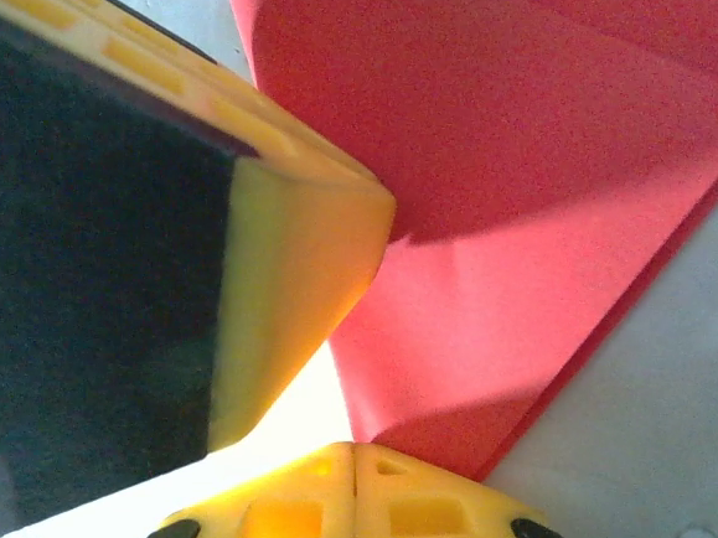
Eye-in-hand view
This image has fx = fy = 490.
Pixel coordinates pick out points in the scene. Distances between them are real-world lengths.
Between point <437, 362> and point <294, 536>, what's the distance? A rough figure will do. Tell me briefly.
Around 0.03 metres.
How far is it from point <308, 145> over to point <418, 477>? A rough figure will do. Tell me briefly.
Looks like 0.05 metres.
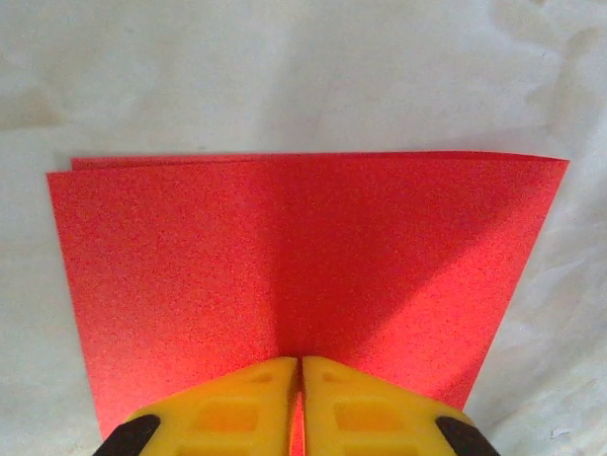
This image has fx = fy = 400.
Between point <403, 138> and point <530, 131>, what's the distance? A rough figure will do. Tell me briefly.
Around 0.03 metres.
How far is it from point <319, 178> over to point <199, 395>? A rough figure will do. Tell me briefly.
Looks like 0.04 metres.
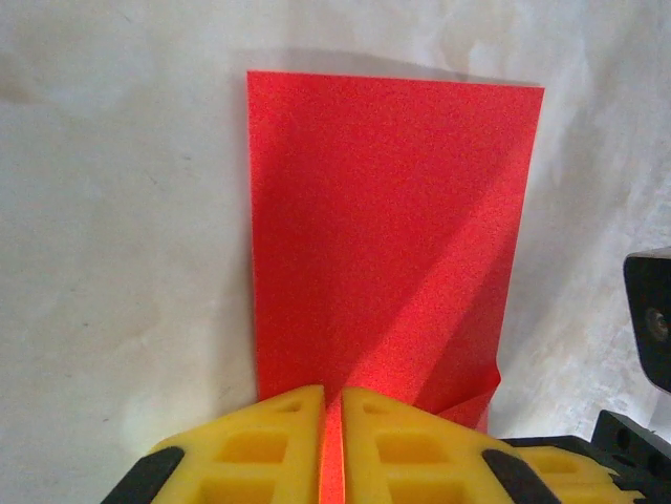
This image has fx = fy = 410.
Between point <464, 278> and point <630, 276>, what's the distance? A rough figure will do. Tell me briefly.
Around 0.05 metres.
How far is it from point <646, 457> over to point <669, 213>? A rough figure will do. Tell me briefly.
Looks like 0.20 metres.
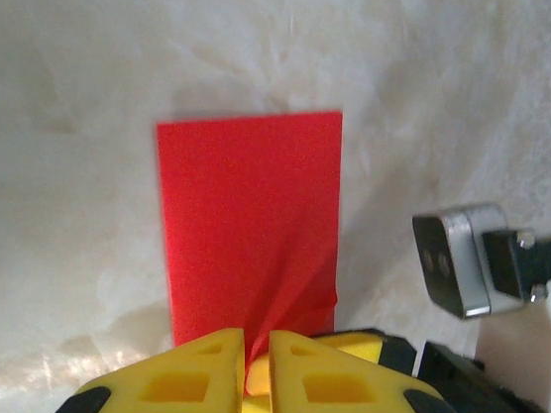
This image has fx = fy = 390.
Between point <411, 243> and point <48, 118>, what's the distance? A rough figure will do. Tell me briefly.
Around 0.23 metres.
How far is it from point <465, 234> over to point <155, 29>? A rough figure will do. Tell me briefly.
Looks like 0.13 metres.
